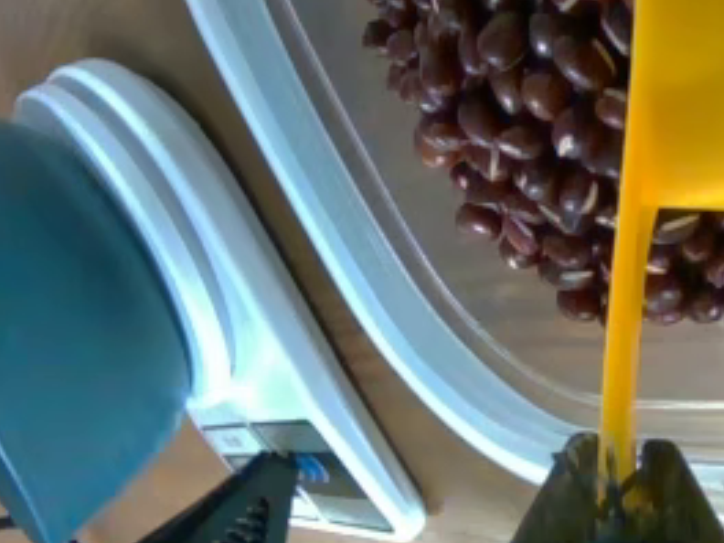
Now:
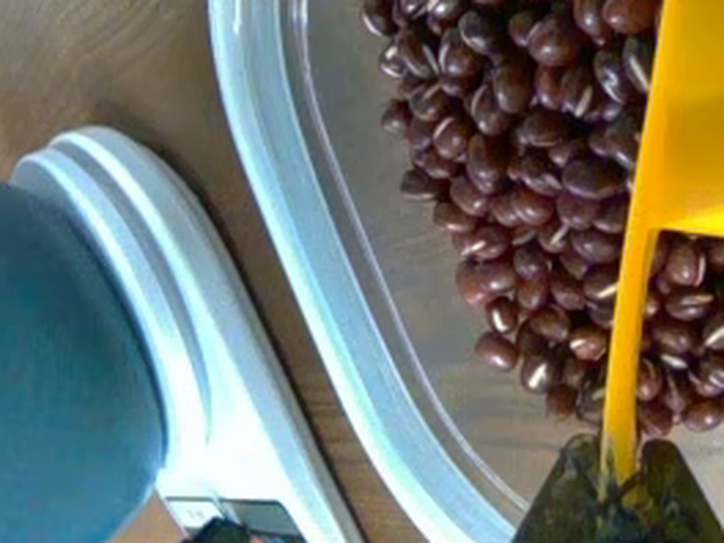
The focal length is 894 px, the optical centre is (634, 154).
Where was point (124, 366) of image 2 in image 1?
[141, 296]
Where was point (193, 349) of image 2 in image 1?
[208, 276]
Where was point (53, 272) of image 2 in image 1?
[59, 206]
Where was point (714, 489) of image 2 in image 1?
out of view
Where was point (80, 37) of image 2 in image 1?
out of view
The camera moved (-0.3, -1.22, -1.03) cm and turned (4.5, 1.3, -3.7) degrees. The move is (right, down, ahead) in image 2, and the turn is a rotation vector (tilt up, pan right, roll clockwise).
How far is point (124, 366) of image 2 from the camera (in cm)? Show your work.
Same point in image 1: (141, 296)
Lens distortion: small
Without the rotation = (141, 296) rotated by (-4.5, -1.3, 3.7) degrees = (96, 337)
Shift in y = 337 - 366 = -29 px
Pixels from centre = 337 - 154 = 183 px
Depth = (focal length * move down - pixels from centre * move ahead) / shift = (894 * (-1.22) - 183 * (-1.03)) / (-29) = (-1090.68 - (-188.49)) / (-29) = -902.19 / (-29) = 31.1 cm
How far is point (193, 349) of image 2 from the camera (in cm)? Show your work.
Same point in image 1: (208, 276)
Lens distortion: small
Without the rotation = (208, 276) rotated by (-4.5, -1.3, 3.7) degrees = (168, 321)
Shift in y = 321 - 349 = -28 px
Pixels from centre = 321 - 154 = 167 px
Depth = (focal length * move down - pixels from centre * move ahead) / shift = (894 * (-1.22) - 167 * (-1.03)) / (-28) = (-1090.68 - (-172.01)) / (-28) = -918.67 / (-28) = 32.8 cm
